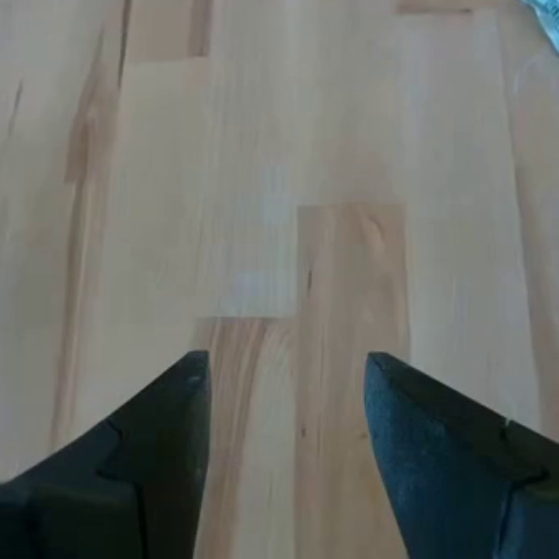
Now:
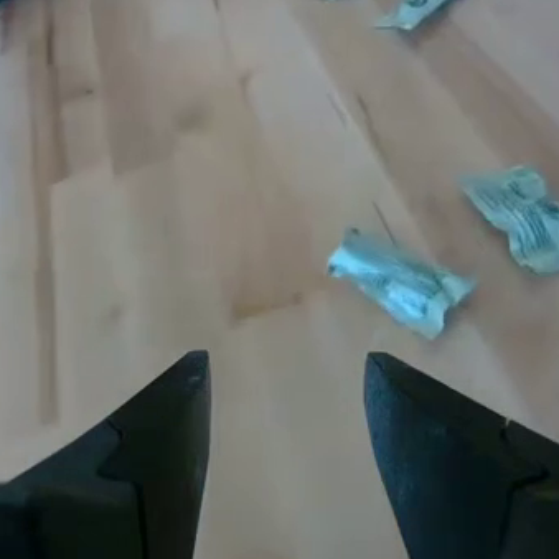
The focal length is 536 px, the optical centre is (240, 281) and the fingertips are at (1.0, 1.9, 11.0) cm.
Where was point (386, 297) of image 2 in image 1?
[557, 28]
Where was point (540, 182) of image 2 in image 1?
out of view
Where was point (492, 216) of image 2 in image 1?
out of view
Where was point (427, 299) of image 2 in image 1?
out of view
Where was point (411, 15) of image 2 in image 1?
out of view
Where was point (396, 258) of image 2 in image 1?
out of view
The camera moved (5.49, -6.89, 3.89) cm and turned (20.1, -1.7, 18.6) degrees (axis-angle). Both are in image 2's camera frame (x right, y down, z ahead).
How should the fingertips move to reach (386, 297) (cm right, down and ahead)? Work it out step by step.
Match in image 1: (557, 28)
Lens distortion: small
Without the rotation = (557, 28) rotated by (-20.1, 1.7, -18.6) degrees = (480, 149)
Shift in y = 149 - 297 = -148 px
Pixels from centre = 149 - 281 = -132 px
Depth = (focal length * move down - pixels from centre * move ahead) / shift = (536 * (-6.89) - (-132) * 3.89) / (-148) = (-3693.04 - (-513.48)) / (-148) = -3179.56 / (-148) = 21.5 cm
Right of the camera = (x - centre x) * depth / focal length = (386 - 240) * 21.5 / 536 = 5.9 cm
Down from the camera = (y - centre y) * depth / focal length = (297 - 281) * 21.5 / 536 = 0.6 cm
Offset = (right, down, depth) - fingertips = (5.9, 0.6, 21.5) - (1.0, 1.9, 11.0) = (4.9, -1.3, 10.5) cm
Between the fingers? no
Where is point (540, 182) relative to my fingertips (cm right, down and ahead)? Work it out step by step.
Match in image 1: out of view, so can't triangulate
Estimated depth ≈ 21.0 cm
Right of the camera = (x - centre x) * depth / focal length = (540 - 240) * 21.0 / 536 = 11.8 cm
Down from the camera = (y - centre y) * depth / focal length = (182 - 281) * 21.0 / 536 = -3.9 cm
Offset = (right, down, depth) - fingertips = (11.8, -3.9, 21.0) - (1.0, 1.9, 11.0) = (10.8, -5.8, 10.0) cm
Between the fingers? no
